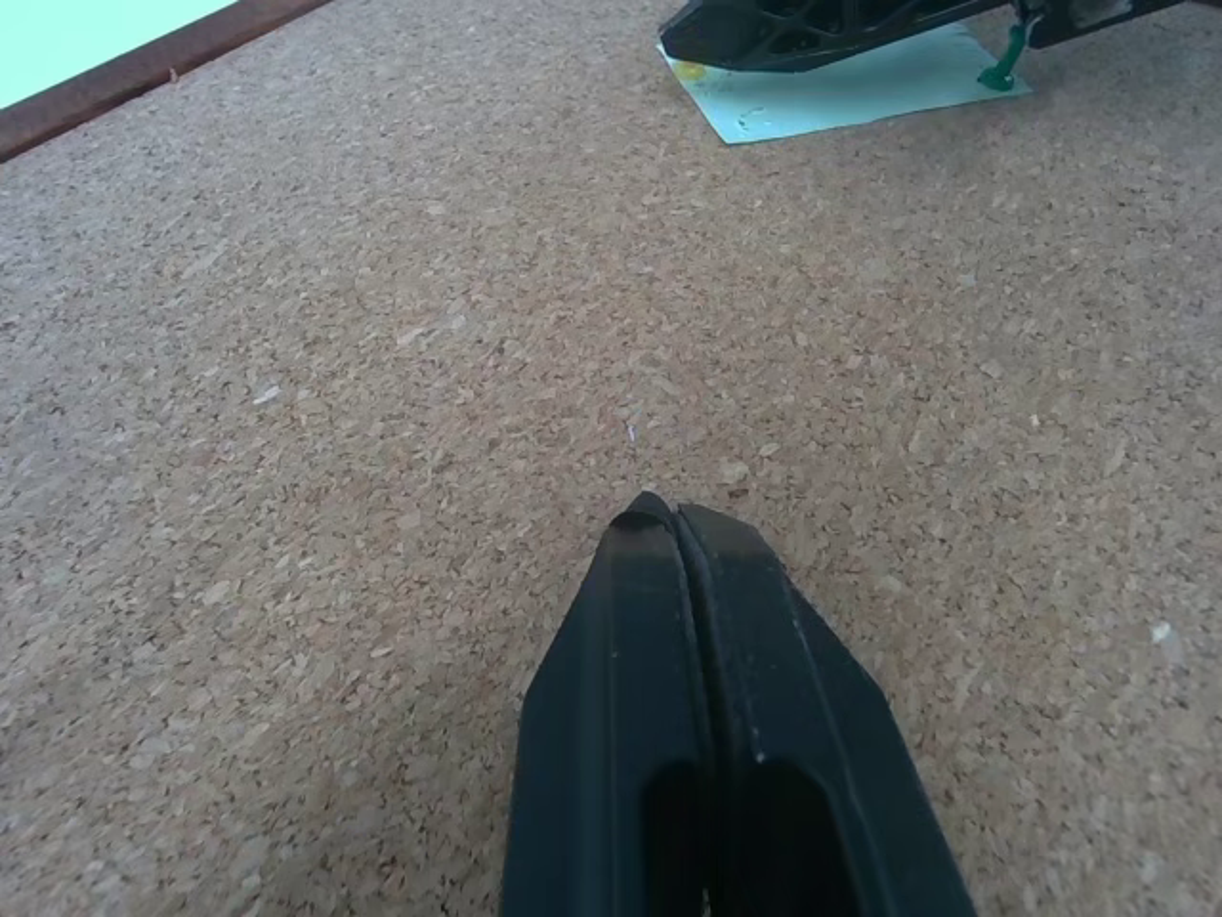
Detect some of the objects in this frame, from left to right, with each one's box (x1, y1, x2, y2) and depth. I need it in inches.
- light blue paper note: [663, 23, 1031, 143]; 7.0 in
- green push pin: [978, 23, 1027, 92]; 6.8 in

